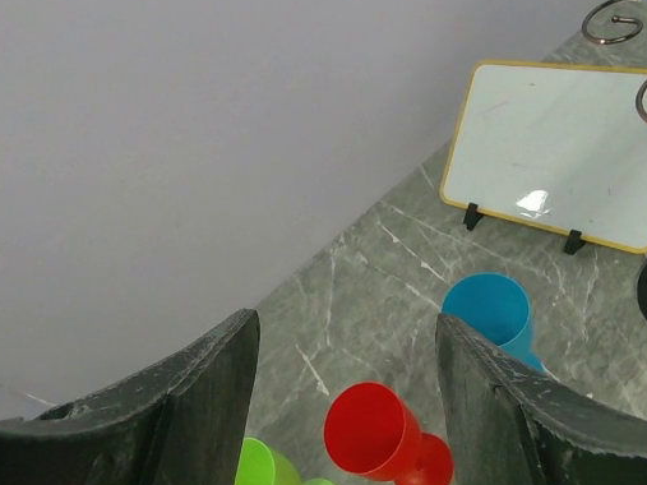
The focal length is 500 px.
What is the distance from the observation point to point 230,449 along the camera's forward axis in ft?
0.412

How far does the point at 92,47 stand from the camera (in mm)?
538

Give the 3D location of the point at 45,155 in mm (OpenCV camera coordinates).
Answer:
(-306, -96, 567)

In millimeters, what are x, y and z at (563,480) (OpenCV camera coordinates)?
(32, 32, 64)

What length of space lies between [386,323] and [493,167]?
10.47 inches

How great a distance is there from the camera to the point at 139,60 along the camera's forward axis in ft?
1.855

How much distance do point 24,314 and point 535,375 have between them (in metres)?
0.699

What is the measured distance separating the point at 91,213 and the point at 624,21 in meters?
0.866

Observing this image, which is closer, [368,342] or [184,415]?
[184,415]

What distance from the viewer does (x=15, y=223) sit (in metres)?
0.589

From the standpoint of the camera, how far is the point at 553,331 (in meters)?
0.585

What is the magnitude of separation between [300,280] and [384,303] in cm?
16.4

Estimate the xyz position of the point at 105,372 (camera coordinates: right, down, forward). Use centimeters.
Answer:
(-32.8, 19.5, 76.1)

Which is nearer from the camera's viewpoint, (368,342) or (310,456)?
(310,456)

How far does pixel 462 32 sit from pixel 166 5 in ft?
1.426

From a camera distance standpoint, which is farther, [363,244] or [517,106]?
[363,244]

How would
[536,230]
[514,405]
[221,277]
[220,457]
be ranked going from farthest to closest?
[221,277], [536,230], [220,457], [514,405]

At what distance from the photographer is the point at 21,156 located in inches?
21.89

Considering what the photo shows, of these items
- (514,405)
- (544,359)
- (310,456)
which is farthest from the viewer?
(310,456)

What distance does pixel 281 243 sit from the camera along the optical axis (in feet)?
2.615

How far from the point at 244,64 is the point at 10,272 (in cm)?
37.6

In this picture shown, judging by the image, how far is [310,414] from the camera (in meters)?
0.671

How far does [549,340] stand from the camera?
1.907 feet
